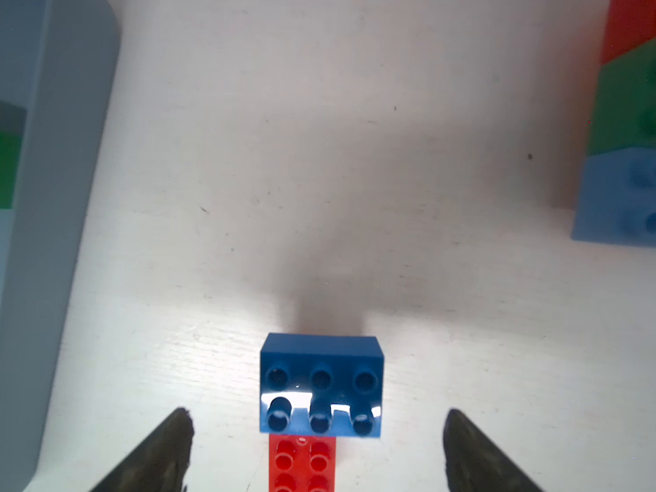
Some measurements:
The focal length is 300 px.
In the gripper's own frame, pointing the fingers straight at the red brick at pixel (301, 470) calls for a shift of 0.5 cm to the left and 5.9 cm down.
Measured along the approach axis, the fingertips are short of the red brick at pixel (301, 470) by 2.0 cm.
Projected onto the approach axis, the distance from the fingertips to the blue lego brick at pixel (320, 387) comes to 1.7 cm.
